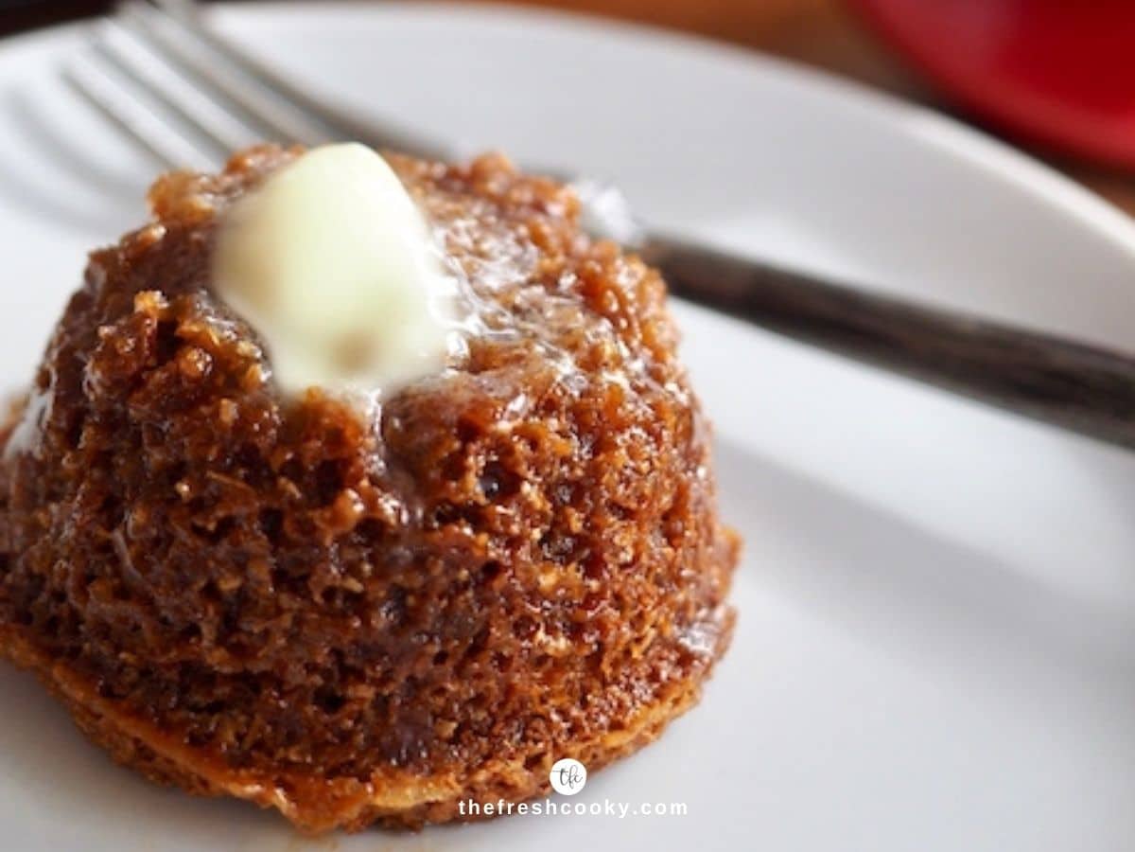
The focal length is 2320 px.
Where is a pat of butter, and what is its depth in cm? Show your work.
Location: (337, 275)
Opposite edges: (273, 175), (405, 381)
Apparent size = sqrt((405 - 273)**2 + (381 - 175)**2) = 245 px
True size ~ 2.3 cm
Distance from the camera = focal length * true size / apparent size = 2320 * 2.3 / 245 = 21.8 cm
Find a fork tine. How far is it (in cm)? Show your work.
Location: (132, 119)
Opposite edges: (62, 68), (202, 166)
Apparent size = sqrt((202 - 62)**2 + (166 - 68)**2) = 171 px
True size ~ 2.2 cm
Distance from the camera = focal length * true size / apparent size = 2320 * 2.2 / 171 = 29.8 cm
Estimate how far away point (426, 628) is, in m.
0.21
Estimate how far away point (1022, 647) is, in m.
0.24
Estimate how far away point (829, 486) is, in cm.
26.3
